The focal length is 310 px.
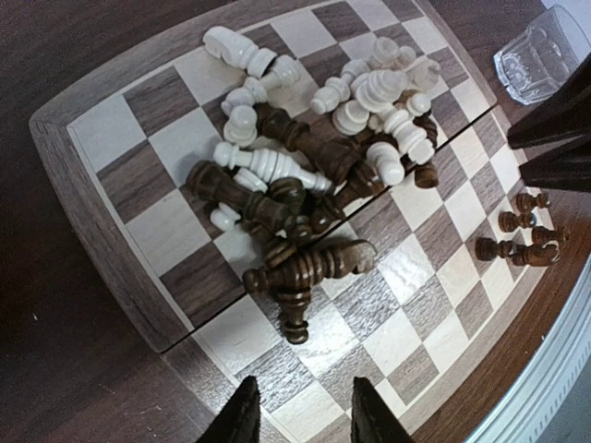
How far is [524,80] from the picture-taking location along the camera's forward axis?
222 millimetres

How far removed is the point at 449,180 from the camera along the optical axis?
0.18 m

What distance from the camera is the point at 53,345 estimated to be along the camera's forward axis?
0.13 meters

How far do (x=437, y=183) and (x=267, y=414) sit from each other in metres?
0.15

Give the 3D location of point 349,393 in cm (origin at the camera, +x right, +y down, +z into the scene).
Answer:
(2.5, 9.0, 15.4)

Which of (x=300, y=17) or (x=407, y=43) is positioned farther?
(x=407, y=43)

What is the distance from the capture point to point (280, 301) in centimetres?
13.6

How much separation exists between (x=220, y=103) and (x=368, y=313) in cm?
13.3

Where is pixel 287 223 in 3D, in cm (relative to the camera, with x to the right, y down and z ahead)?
(-0.6, -0.3, 12.1)

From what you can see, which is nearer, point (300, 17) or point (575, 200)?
point (300, 17)

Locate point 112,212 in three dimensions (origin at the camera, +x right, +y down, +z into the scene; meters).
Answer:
(-0.089, -0.008, 0.126)

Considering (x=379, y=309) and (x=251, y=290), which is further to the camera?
(x=379, y=309)

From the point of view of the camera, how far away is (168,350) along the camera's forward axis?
13.0 centimetres

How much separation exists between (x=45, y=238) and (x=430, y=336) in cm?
23.4

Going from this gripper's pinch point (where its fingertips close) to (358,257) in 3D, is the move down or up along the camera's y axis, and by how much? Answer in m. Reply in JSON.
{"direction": "up", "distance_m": 0.041}

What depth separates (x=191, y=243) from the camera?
0.447 feet

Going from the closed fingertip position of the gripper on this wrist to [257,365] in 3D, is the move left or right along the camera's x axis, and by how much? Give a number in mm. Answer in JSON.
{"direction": "left", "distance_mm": 24}

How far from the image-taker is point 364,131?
6.37 inches

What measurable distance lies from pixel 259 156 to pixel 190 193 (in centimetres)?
3.7

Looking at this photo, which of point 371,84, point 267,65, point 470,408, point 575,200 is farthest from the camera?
point 575,200

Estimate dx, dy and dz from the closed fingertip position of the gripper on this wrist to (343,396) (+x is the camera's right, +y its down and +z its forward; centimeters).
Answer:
(2.1, 3.8, 6.0)

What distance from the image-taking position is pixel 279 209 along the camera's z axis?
4.73 inches

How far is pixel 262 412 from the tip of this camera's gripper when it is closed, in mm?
66

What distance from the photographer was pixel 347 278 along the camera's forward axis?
15.7cm

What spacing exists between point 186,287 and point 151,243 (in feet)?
0.08

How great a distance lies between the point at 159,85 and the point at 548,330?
0.40 metres

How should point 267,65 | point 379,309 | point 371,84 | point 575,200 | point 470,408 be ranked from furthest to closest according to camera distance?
point 575,200, point 470,408, point 379,309, point 267,65, point 371,84
